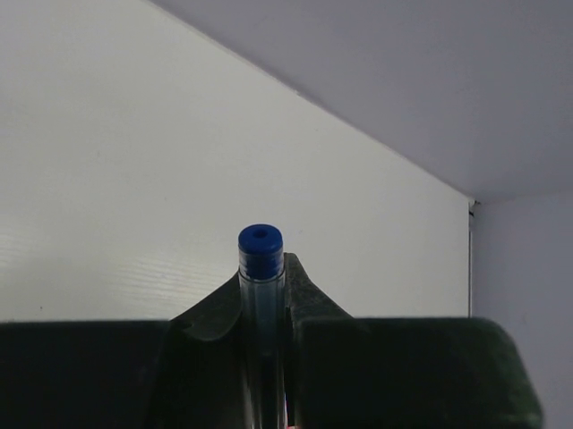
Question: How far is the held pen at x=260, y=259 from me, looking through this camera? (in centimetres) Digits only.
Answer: 9.7

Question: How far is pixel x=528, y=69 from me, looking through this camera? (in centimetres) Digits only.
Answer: 39.6

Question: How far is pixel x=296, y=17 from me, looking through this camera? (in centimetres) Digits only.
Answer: 38.0

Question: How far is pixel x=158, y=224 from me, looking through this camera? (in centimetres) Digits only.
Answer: 35.7

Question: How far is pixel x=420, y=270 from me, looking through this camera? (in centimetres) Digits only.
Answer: 62.2

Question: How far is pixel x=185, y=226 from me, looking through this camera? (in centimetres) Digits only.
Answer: 37.4

